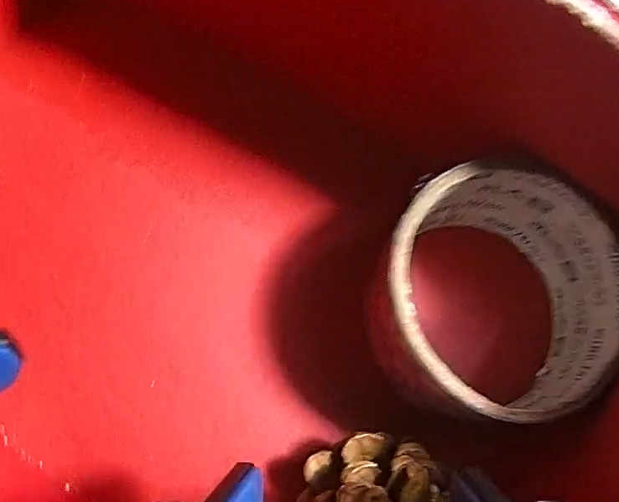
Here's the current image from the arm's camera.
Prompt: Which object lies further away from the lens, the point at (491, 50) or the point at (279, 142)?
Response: the point at (279, 142)

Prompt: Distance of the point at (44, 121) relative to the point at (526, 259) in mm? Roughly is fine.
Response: 191 mm

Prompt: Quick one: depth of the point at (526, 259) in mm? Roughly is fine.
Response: 217 mm

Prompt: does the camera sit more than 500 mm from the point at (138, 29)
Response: no

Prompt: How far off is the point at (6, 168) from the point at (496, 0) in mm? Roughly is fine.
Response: 185 mm

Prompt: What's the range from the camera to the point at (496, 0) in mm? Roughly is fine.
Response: 141 mm

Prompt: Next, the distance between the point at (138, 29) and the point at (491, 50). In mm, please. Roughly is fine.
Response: 148 mm

